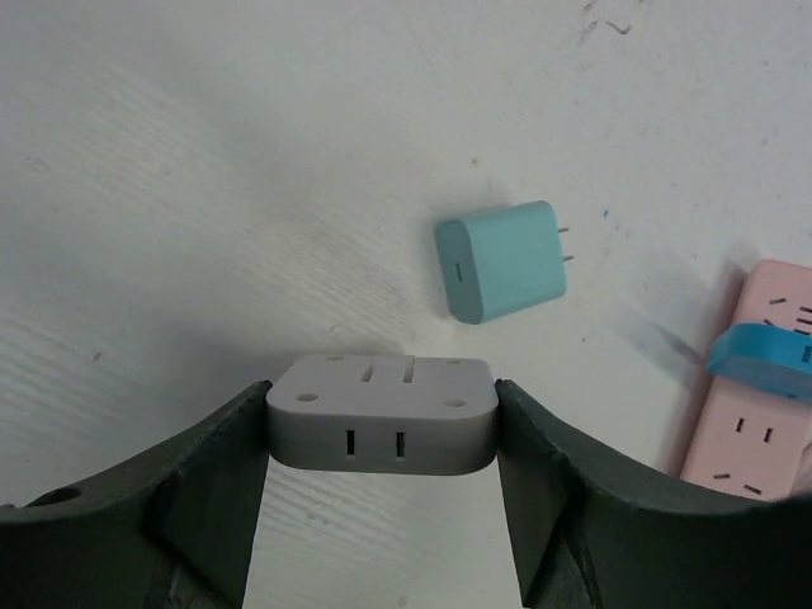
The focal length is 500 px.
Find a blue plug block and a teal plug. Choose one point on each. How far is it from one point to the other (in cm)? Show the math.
Blue plug block: pixel (768, 358), depth: about 21.2 cm
Teal plug: pixel (503, 260), depth: about 18.6 cm
Difference across the image: about 12.7 cm
Depth difference = 21.2 - 18.6 = 2.6 cm
Total distance = sqrt(difference across the image^2 + depth difference^2) = sqrt(12.7^2 + 2.6^2) = 13.0 cm
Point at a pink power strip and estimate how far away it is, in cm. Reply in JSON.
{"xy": [751, 437], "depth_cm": 25.9}
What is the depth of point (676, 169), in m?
0.26
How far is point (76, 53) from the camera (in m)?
0.15
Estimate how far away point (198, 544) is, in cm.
8.8
